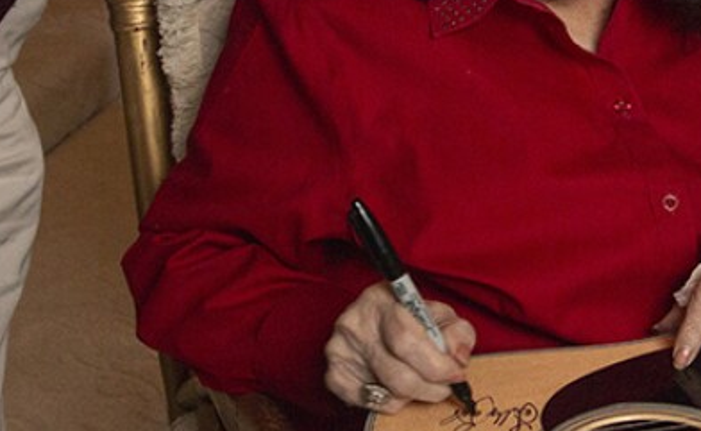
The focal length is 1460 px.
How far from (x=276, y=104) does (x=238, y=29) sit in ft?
0.28

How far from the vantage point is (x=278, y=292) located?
127 centimetres

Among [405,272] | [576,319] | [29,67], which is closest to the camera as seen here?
[405,272]

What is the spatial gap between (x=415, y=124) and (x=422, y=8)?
0.11m

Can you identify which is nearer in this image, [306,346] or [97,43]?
[306,346]

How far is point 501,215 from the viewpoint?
4.21 feet

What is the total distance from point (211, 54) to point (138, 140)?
0.36 ft

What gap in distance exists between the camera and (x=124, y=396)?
2.51 meters

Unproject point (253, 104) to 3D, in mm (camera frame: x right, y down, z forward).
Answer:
(-86, -98, 1303)

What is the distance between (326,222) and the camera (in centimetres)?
128

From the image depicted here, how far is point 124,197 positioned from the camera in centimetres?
301

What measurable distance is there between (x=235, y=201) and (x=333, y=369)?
0.67 ft

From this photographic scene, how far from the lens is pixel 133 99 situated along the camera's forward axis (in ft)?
4.64

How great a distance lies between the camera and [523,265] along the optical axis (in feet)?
4.22

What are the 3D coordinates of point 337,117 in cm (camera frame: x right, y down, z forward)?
(-1, -9, 128)

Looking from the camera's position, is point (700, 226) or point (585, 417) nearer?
point (585, 417)

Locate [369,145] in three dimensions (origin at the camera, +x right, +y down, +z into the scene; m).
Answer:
(0.02, -0.06, 1.29)

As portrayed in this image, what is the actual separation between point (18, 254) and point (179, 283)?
40 cm

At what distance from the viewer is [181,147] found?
56.8 inches

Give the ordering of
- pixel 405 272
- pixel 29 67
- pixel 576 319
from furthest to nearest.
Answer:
1. pixel 29 67
2. pixel 576 319
3. pixel 405 272

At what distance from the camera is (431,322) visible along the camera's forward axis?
1111mm

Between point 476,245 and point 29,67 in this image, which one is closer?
point 476,245

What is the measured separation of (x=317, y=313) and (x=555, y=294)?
0.70ft
